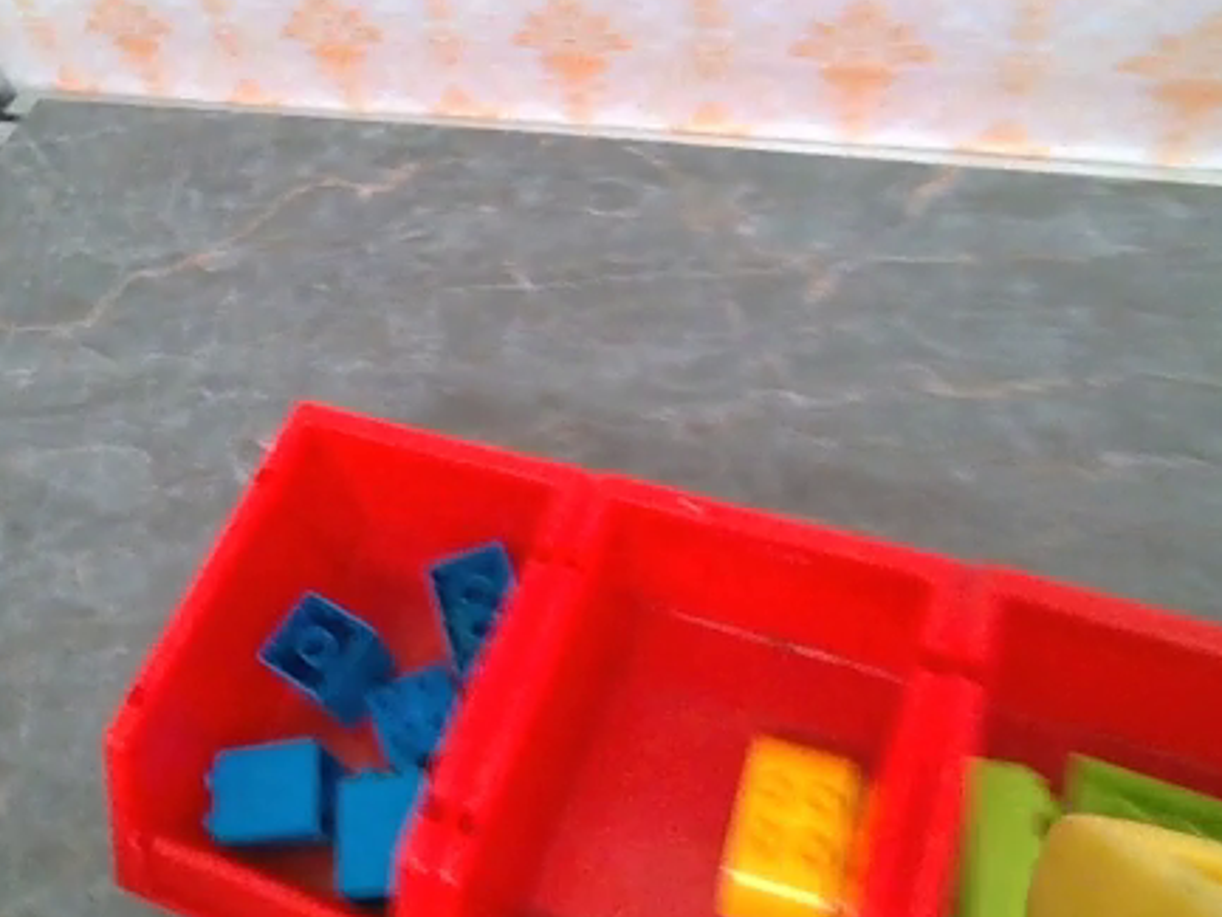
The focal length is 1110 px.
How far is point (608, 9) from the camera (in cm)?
54.2
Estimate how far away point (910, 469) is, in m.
0.43
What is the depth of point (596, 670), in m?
0.39
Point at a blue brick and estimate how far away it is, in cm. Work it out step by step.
Pixel: (379, 802)
Edges: (379, 774), (379, 898)
Size in pixels = 898 - 774 = 124 px
True size ~ 4.0 cm
Depth = focal length * true size / size in pixels = 1110 * 4.0 / 124 = 35.8 cm
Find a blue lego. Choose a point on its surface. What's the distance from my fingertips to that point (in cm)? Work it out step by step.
Where the fingertips would meet: at (479, 868), depth ~ 9.3 cm
Blue lego: at (328, 653), depth ~ 40.2 cm
Ahead = object depth - fingertip depth = 40.2 - 9.3 = 30.9 cm
Right of the fingertips ~ -5.4 cm
Down from the fingertips ~ 3.7 cm
Distance = sqrt(ahead**2 + right**2 + down**2) = sqrt(30.9**2 + (-5.4)**2 + 3.7**2) = 31.6 cm
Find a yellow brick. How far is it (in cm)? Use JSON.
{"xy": [785, 864], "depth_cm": 34.6}
